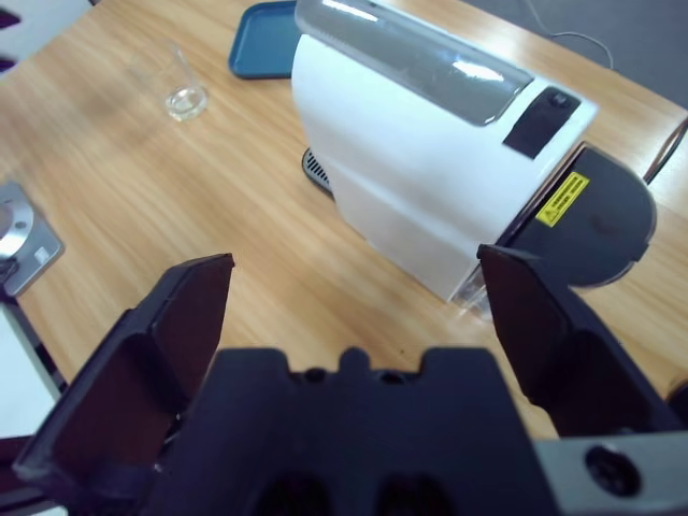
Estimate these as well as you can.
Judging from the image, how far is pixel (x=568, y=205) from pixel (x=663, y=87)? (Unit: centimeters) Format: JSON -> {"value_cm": 177.7}
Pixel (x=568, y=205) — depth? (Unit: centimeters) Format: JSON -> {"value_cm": 21.0}
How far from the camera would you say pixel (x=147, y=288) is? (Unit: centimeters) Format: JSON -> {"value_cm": 41.3}
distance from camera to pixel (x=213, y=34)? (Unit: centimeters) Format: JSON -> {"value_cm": 55.4}
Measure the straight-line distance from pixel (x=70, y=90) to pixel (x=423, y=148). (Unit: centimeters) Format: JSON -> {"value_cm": 70.2}
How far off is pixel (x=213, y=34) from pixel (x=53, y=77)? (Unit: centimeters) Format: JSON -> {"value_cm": 32.4}
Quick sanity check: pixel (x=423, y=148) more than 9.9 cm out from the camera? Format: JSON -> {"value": true}
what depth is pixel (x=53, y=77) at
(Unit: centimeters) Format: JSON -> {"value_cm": 57.5}
